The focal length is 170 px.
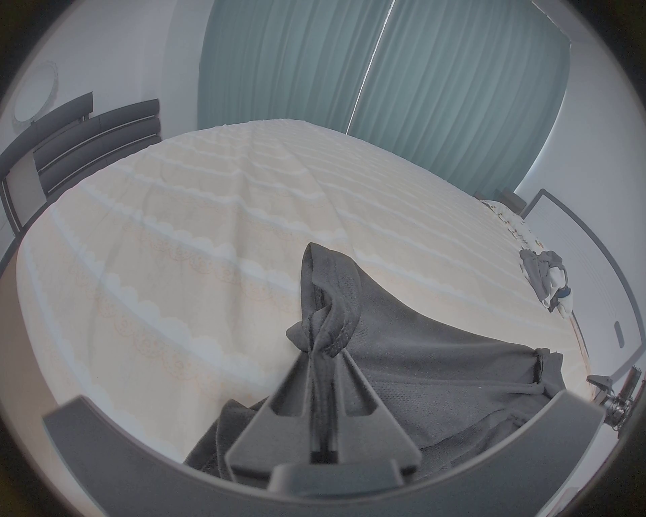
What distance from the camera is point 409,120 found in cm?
106.6

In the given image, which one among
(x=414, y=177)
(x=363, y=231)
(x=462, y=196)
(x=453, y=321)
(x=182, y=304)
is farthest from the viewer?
(x=462, y=196)

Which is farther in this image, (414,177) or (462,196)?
(462,196)

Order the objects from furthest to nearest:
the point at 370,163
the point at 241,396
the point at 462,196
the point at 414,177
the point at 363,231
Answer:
the point at 462,196, the point at 414,177, the point at 370,163, the point at 363,231, the point at 241,396

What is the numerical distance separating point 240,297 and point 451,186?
4.215 ft

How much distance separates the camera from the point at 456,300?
194mm

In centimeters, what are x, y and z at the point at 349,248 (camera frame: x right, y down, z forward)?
(3.0, -1.1, 19.0)

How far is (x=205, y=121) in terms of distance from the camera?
4.496 feet

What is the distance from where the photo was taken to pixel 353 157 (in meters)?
0.54

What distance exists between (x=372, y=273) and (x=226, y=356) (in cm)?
15.4

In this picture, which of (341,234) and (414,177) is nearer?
(341,234)

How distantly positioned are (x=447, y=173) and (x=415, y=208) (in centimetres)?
141.1

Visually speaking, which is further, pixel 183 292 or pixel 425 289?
pixel 425 289

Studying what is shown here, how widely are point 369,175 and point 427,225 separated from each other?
212mm

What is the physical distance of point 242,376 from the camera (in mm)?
92

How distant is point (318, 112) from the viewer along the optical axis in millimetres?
1199

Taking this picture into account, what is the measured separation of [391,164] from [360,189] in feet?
1.55

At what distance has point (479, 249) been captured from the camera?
0.34 metres

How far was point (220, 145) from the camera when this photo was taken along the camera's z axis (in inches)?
13.03

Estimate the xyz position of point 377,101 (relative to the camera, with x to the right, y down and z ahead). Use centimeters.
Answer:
(43.5, -122.0, 103.7)

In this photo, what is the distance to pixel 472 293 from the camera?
216 millimetres

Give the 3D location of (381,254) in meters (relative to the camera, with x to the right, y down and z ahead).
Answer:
(0.075, -0.004, 0.212)

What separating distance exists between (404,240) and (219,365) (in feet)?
0.88
